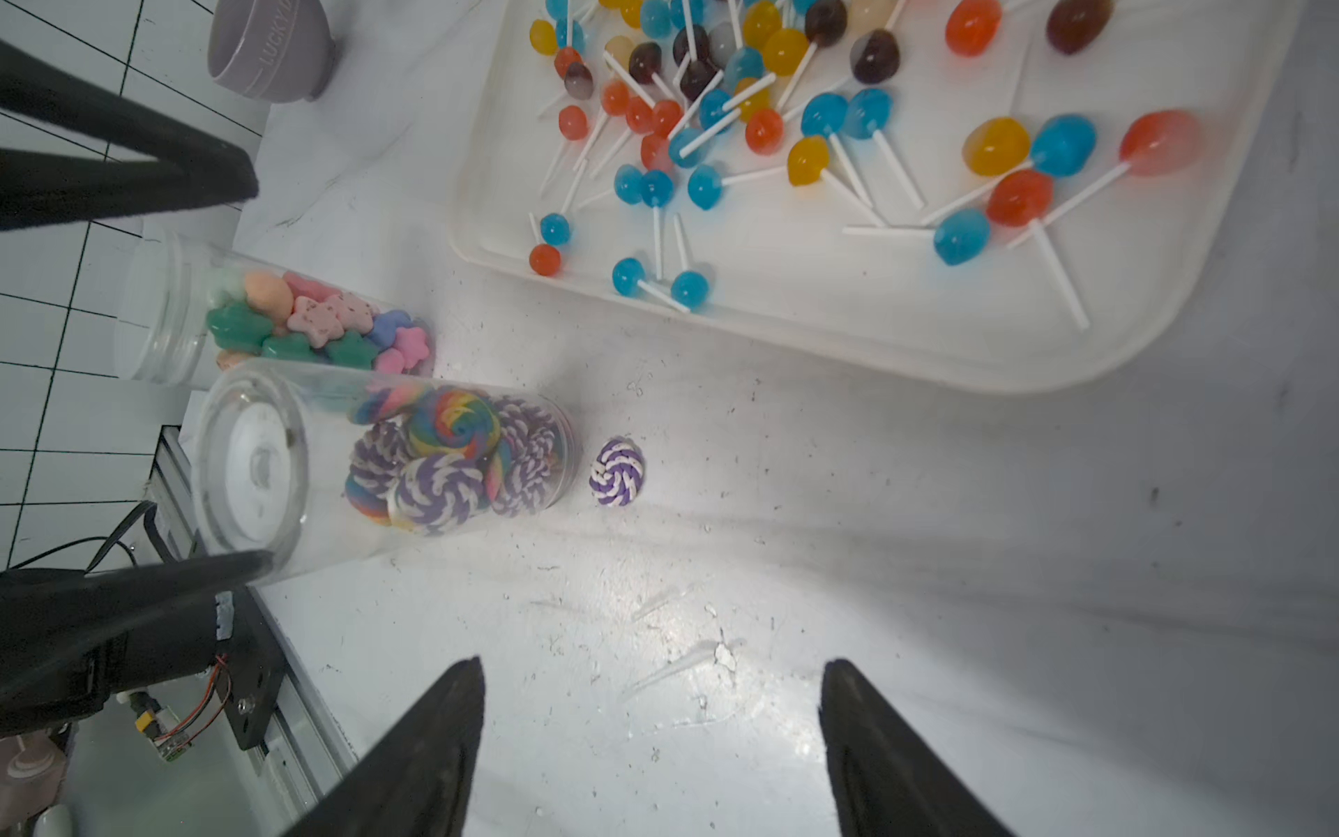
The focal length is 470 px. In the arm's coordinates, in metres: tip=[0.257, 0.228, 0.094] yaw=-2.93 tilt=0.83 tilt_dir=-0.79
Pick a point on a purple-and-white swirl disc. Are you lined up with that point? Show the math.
Purple-and-white swirl disc: at (621, 466)
Where the gripper would land if it went straight down: (770, 618)
Error right in the image ≈ -0.060 m
Error up in the image ≈ 0.052 m
Image right, in the arm's axes = (cos(yaw), sin(yaw)) = (cos(-2.93), sin(-2.93)) = (-0.978, -0.210)
Image up, in the arm's axes = (-sin(yaw), cos(yaw)) = (0.210, -0.978)
Move = error right × image right + error up × image up = -0.060 × (-0.978, -0.210) + 0.052 × (0.210, -0.978) = (0.070, -0.038) m
New position = tip + move = (0.257, 0.228) + (0.070, -0.038) = (0.327, 0.190) m
Length of the move = √(0.070² + (-0.038)²) = 0.080 m
Lined up (within 0.02 m)? 0.080 ≥ 0.02, so no
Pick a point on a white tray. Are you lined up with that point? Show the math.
White tray: at (862, 300)
Where the gripper would land if it went straight down: (770, 618)
Error right in the image ≈ 0.039 m
Error up in the image ≈ 0.099 m
Image right, in the arm's axes = (cos(yaw), sin(yaw)) = (cos(-2.93), sin(-2.93)) = (-0.978, -0.210)
Image up, in the arm's axes = (-sin(yaw), cos(yaw)) = (0.210, -0.978)
Move = error right × image right + error up × image up = 0.039 × (-0.978, -0.210) + 0.099 × (0.210, -0.978) = (-0.017, -0.105) m
New position = tip + move = (0.257, 0.228) + (-0.017, -0.105) = (0.240, 0.123) m
Length of the move = √((-0.017)² + (-0.105)²) = 0.106 m
Lined up (within 0.02 m)? 0.106 ≥ 0.02, so no
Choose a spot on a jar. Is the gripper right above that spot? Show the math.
Jar: at (346, 463)
Where the gripper would land if it went straight down: (770, 618)
Error right in the image ≈ -0.084 m
Error up in the image ≈ 0.045 m
Image right, in the arm's axes = (cos(yaw), sin(yaw)) = (cos(-2.93), sin(-2.93)) = (-0.978, -0.210)
Image up, in the arm's axes = (-sin(yaw), cos(yaw)) = (0.210, -0.978)
Move = error right × image right + error up × image up = -0.084 × (-0.978, -0.210) + 0.045 × (0.210, -0.978) = (0.092, -0.026) m
New position = tip + move = (0.257, 0.228) + (0.092, -0.026) = (0.349, 0.202) m
Length of the move = √(0.092² + (-0.026)²) = 0.096 m
Lined up (within 0.02 m)? 0.096 ≥ 0.02, so no
